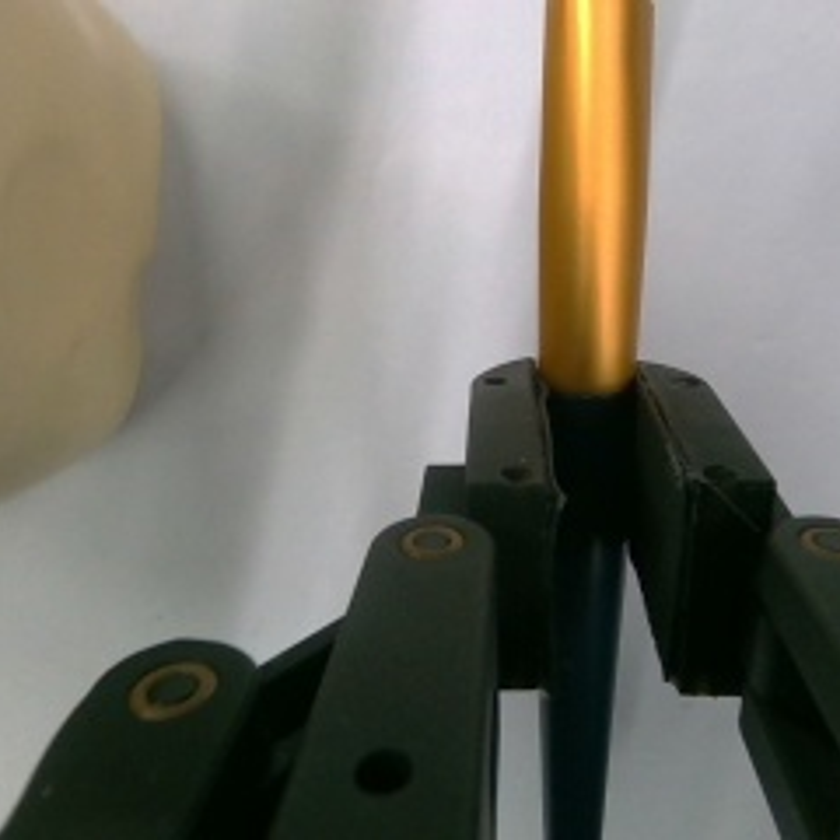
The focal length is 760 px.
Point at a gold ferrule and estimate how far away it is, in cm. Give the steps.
Position in the image: (596, 40)
Edges: (539, 195), (644, 198)
Apparent size = sqrt((644 - 539)^2 + (198 - 195)^2) = 105 px
Real size ≈ 1.1 cm
Depth = focal length * real size / apparent size = 760 * 1.1 / 105 = 8.0 cm
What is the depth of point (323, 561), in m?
0.158
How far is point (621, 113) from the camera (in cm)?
7.6
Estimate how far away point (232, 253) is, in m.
0.147
